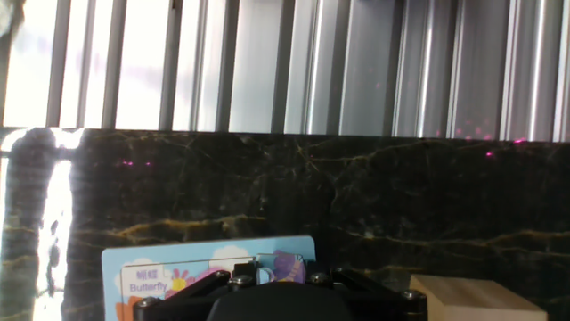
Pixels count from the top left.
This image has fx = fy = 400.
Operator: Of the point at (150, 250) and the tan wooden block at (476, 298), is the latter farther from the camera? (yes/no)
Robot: No
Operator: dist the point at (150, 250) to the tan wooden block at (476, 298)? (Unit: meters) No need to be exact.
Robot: 0.21m
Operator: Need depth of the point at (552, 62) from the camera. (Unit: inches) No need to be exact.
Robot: 11in
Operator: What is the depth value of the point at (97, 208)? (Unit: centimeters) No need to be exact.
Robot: 28cm
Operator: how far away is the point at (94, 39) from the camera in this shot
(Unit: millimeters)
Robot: 285mm
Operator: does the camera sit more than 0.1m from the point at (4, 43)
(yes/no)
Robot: Yes
